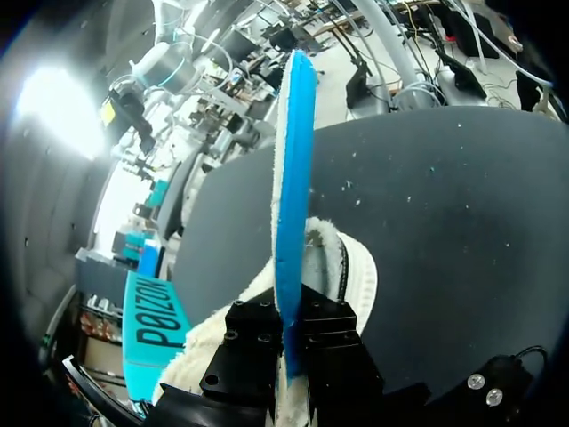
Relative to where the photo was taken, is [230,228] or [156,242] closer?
[230,228]

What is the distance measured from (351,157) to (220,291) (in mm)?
275

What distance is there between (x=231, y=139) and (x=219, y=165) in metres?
2.007

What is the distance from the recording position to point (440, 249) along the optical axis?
10.3 centimetres

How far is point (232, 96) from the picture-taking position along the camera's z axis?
1.778 m

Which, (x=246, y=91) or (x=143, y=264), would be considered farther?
(x=246, y=91)

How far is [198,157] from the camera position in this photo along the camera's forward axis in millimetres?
1075

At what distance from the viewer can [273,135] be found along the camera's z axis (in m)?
1.834

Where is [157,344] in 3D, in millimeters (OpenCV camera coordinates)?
(-225, 207, 199)

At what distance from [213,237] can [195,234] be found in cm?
14.3

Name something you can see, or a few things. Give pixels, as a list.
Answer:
- insole (290, 177)

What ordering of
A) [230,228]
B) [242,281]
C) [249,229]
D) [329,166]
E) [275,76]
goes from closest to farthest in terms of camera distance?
[329,166] < [242,281] < [249,229] < [230,228] < [275,76]

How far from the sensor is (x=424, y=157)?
0.431ft

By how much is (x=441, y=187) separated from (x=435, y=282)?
0.075m

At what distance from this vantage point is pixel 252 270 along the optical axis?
235mm

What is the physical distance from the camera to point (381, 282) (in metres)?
0.128

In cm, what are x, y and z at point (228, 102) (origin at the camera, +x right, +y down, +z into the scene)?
(-70.7, -130.3, 169.7)

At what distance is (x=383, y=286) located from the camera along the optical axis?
126mm
